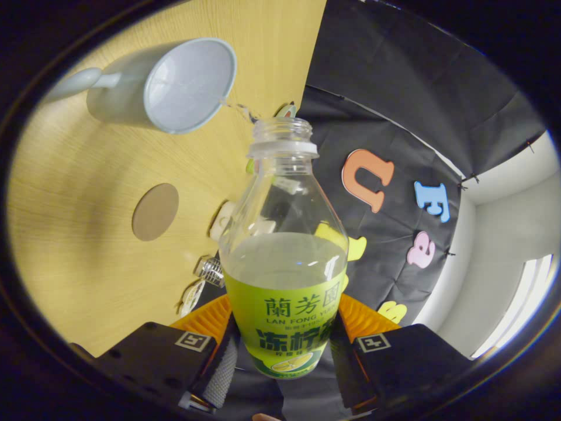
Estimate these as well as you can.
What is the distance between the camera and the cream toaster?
No cream toaster in view.
